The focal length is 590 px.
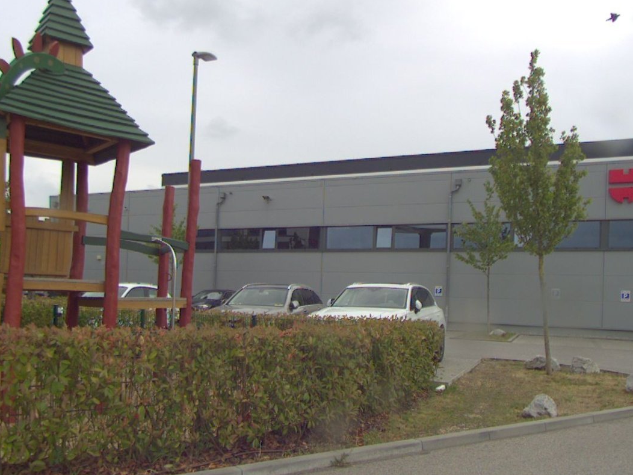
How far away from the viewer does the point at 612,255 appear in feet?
80.7

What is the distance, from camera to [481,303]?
26171 millimetres

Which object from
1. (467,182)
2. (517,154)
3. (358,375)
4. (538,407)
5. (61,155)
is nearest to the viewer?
(358,375)

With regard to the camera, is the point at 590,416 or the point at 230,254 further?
the point at 230,254

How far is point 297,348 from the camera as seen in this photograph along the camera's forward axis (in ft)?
19.1

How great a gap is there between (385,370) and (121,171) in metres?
4.02

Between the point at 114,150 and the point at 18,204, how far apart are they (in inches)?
52.0

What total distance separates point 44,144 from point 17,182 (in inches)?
72.0

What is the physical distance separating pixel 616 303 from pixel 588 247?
2.40m

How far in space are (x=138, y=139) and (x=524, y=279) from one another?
21329mm

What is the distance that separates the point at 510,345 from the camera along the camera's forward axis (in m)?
16.8

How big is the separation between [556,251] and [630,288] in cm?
301

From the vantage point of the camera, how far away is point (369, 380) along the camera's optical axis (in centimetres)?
637

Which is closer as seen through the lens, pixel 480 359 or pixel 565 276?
pixel 480 359

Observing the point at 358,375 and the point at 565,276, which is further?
the point at 565,276

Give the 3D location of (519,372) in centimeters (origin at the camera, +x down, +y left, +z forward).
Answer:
(239, -369, 1100)

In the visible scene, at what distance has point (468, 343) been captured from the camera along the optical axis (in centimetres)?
1700

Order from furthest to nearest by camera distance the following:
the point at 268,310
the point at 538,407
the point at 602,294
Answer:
the point at 602,294
the point at 268,310
the point at 538,407

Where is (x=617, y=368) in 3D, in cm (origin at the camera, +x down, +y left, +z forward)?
(252, -595, 1214)

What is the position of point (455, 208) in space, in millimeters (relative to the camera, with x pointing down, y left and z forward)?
(-1166, -6056, 26954)

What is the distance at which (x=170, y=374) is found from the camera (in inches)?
175

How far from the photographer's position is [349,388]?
582 centimetres

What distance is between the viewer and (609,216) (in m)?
24.9
